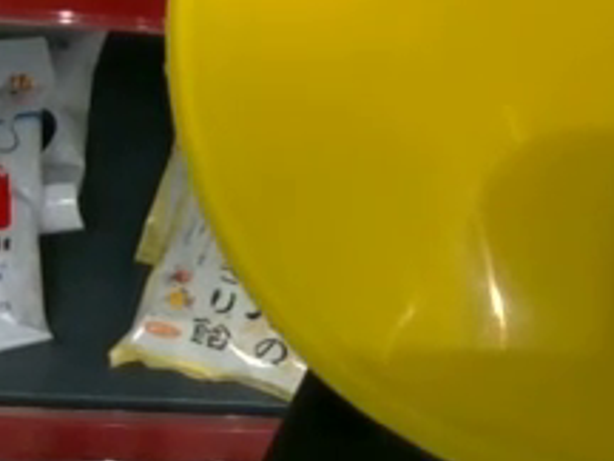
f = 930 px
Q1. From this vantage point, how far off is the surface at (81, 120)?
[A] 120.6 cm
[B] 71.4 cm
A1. [B] 71.4 cm

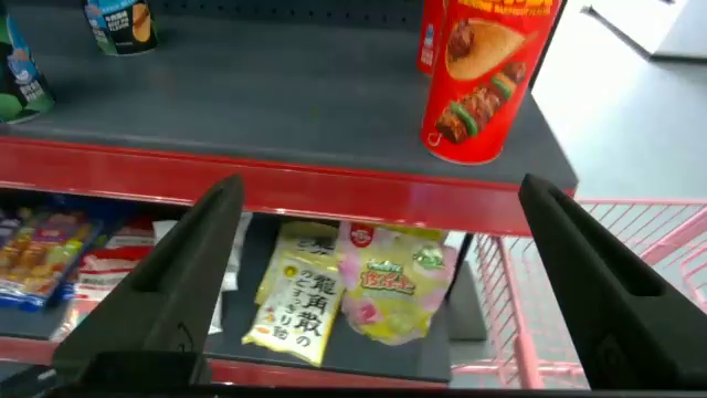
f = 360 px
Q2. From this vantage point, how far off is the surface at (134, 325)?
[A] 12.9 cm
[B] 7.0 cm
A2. [B] 7.0 cm

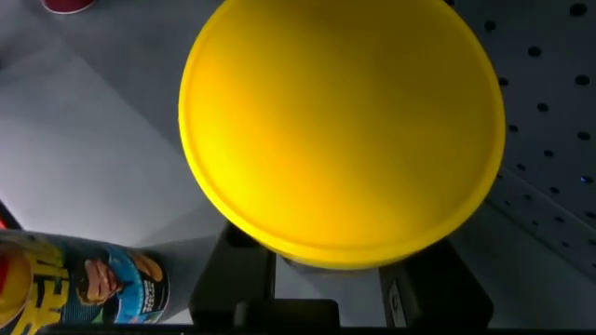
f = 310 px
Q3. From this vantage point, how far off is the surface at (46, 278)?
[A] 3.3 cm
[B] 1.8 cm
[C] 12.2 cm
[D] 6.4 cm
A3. [C] 12.2 cm

